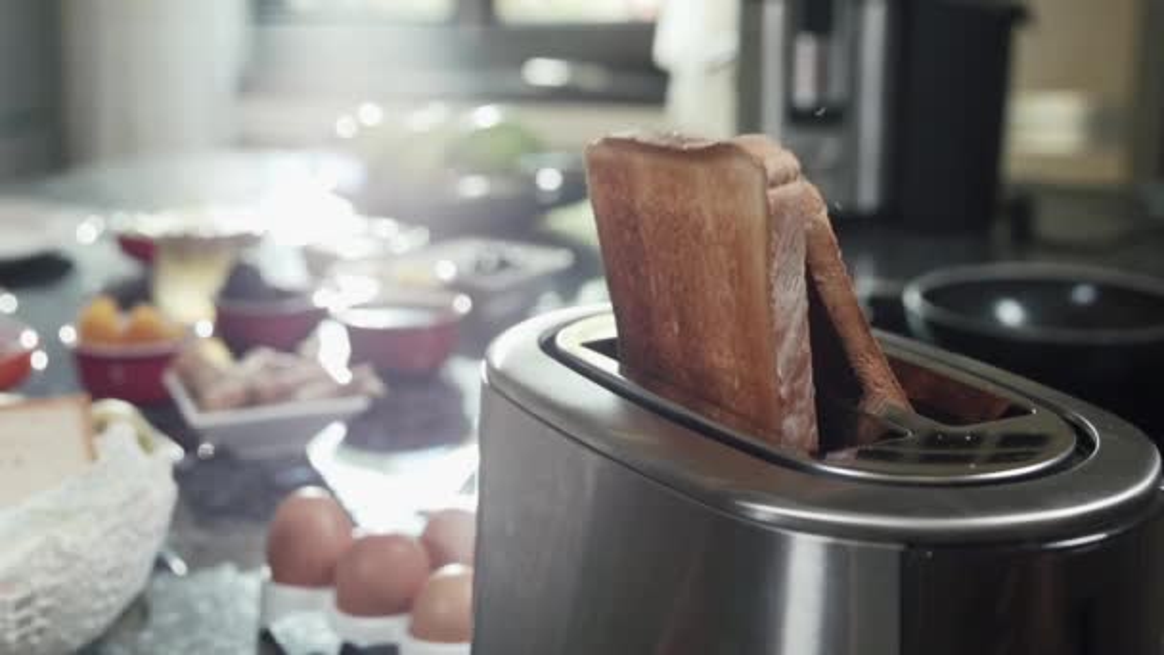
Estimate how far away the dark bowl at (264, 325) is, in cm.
122.4
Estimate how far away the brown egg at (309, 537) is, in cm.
72.3
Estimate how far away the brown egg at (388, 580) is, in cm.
69.3
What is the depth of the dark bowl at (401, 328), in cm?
118.7
